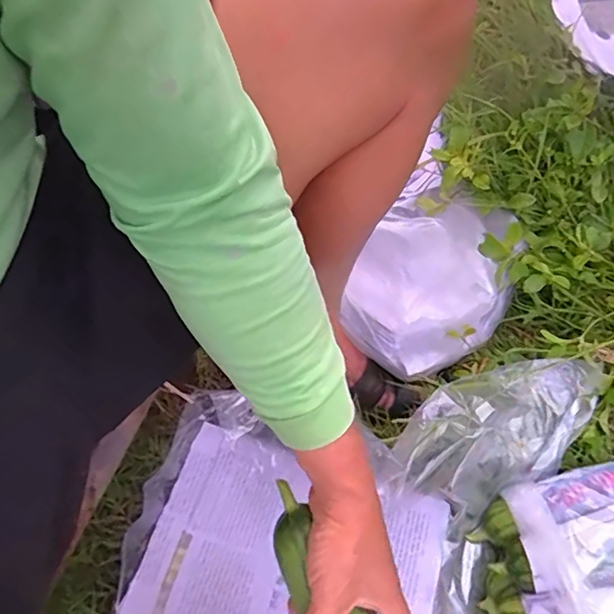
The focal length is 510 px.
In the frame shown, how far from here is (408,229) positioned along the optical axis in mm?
551

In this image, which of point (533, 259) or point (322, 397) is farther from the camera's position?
point (533, 259)

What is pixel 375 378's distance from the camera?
60.8 cm

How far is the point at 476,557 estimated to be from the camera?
0.571 m

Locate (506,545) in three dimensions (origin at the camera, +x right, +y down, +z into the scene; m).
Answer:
(0.209, 0.247, 0.537)

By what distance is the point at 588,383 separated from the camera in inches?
23.15

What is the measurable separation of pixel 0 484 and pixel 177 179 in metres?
0.209

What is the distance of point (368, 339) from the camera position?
58.3 cm

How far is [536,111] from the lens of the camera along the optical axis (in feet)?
1.899

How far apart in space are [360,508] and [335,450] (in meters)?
0.049

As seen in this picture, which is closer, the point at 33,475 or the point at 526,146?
the point at 33,475

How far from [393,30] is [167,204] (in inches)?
7.15

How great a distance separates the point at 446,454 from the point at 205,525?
0.894 ft

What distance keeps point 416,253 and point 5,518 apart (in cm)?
41.1

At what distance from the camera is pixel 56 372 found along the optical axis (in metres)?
0.349

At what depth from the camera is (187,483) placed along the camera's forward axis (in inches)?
24.01

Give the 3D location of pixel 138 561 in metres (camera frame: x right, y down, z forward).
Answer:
(-0.167, 0.253, 0.556)

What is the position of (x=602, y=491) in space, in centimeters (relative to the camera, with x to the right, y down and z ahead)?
(30.4, 19.0, 51.7)

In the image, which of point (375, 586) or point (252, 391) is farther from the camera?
point (375, 586)

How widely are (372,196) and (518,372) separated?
1.096 ft

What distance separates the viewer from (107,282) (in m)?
0.357

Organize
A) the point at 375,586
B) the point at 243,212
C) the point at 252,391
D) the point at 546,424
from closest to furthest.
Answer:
1. the point at 243,212
2. the point at 252,391
3. the point at 375,586
4. the point at 546,424

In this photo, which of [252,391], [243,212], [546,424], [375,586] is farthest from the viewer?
[546,424]
